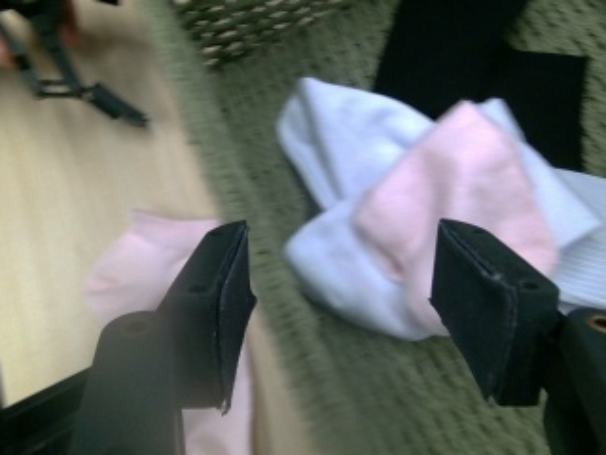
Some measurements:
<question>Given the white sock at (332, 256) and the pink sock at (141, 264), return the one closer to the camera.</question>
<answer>white sock</answer>
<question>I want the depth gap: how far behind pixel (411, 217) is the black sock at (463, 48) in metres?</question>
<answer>0.043</answer>
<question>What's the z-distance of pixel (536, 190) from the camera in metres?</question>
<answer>0.197</answer>
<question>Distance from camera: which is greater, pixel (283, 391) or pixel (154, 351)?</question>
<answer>pixel (283, 391)</answer>
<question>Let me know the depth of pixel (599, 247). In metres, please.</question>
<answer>0.198</answer>
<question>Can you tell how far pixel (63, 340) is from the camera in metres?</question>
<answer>0.255</answer>
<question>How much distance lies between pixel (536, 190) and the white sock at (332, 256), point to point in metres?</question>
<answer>0.104</answer>
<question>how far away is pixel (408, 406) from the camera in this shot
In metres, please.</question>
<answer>0.206</answer>
